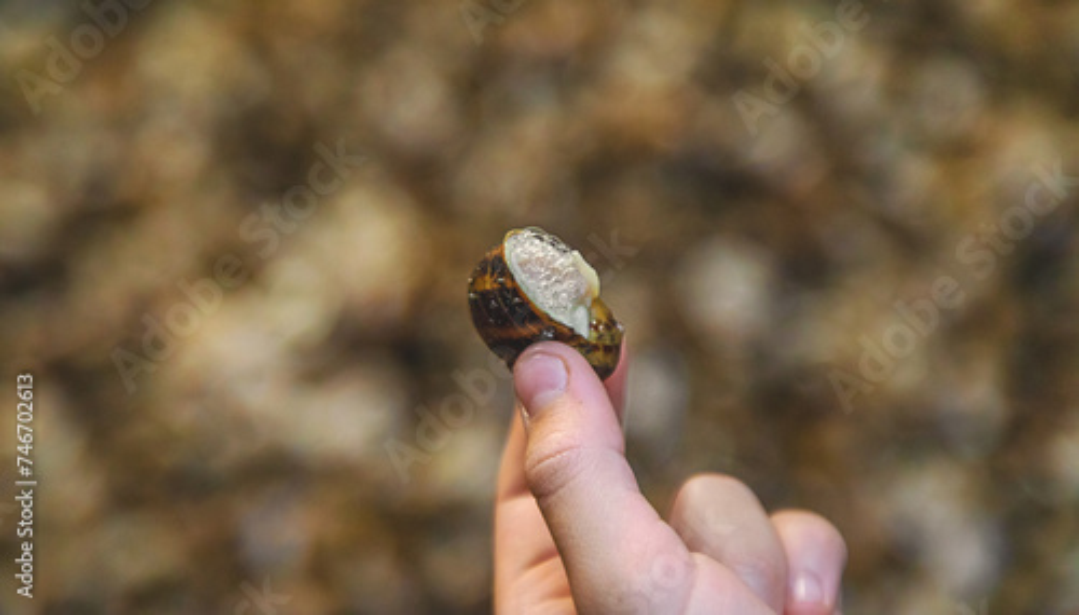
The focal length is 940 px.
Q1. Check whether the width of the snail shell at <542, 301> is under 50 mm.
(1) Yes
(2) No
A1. 1

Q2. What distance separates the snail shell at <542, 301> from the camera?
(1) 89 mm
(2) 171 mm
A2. 2

